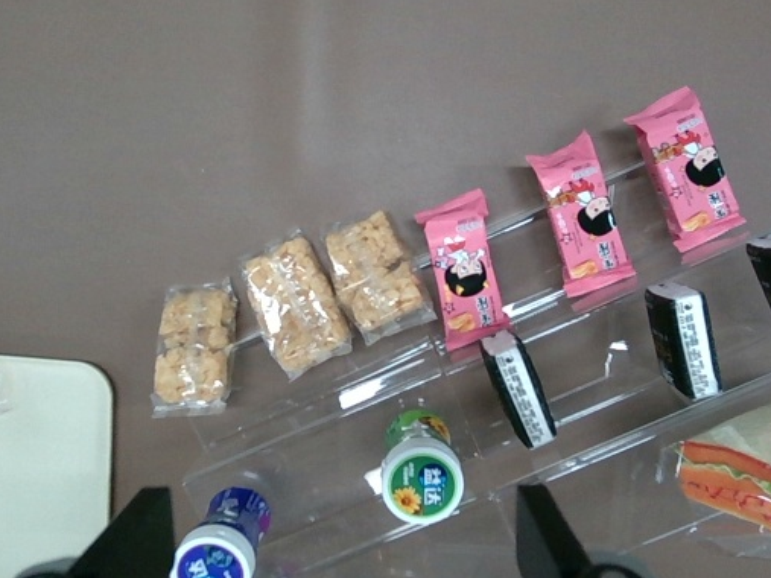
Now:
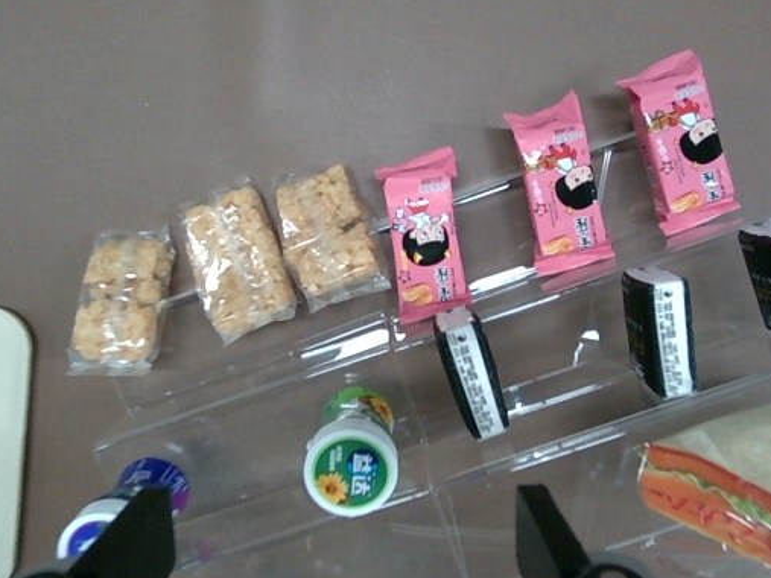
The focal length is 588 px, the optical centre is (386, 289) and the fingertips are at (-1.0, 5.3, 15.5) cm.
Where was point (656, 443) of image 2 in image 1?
[690, 440]
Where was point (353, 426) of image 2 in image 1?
[421, 444]
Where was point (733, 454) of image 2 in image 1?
[760, 444]
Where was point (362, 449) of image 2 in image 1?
[431, 464]
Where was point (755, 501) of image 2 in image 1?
out of view
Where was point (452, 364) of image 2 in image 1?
[502, 383]
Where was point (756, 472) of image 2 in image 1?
out of view
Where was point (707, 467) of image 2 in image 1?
[738, 458]
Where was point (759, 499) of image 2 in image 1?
out of view
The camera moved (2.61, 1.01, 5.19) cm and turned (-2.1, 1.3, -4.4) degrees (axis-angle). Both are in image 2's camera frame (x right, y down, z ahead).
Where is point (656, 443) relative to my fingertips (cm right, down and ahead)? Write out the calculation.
Match in image 1: (690, 440)
Lens distortion: small
Corrected for the turn = (690, 440) rotated by (2.1, -1.3, 4.4) degrees = (659, 438)
Shift in y = 438 − 443 = -5 px, too small to triangulate
Estimated depth ≈ 34.8 cm
Right of the camera = (x − centre x) × depth / focal length = (656 − 386) × 34.8 / 588 = 16.0 cm
Down from the camera = (y − centre y) × depth / focal length = (443 − 289) × 34.8 / 588 = 9.1 cm
Offset = (right, down, depth) − fingertips = (16.0, 9.1, 34.8) − (-1.0, 5.3, 15.5) = (17.0, 3.8, 19.3) cm
Between the fingers? no
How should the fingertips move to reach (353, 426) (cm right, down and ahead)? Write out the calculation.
Match in image 1: (421, 444)
Lens distortion: small
Corrected for the turn = (421, 444) rotated by (2.1, -1.3, 4.4) degrees = (396, 423)
Shift in x = 396 − 353 = 43 px
Pixels from centre = 396 − 386 = 10 px
Depth = (focal length × move right − pixels from centre × move ahead) / shift = (588 × 2.61 − 10 × 5.19) / 43 = (1534.68 − 51.9) / 43 = 1482.78 / 43 = 34.5 cm
Right of the camera = (x − centre x) × depth / focal length = (353 − 386) × 34.5 / 588 = -1.9 cm
Down from the camera = (y − centre y) × depth / focal length = (426 − 289) × 34.5 / 588 = 8.0 cm
Offset = (right, down, depth) − fingertips = (-1.9, 8.0, 34.5) − (-1.0, 5.3, 15.5) = (-0.9, 2.7, 19.0) cm
Between the fingers? no
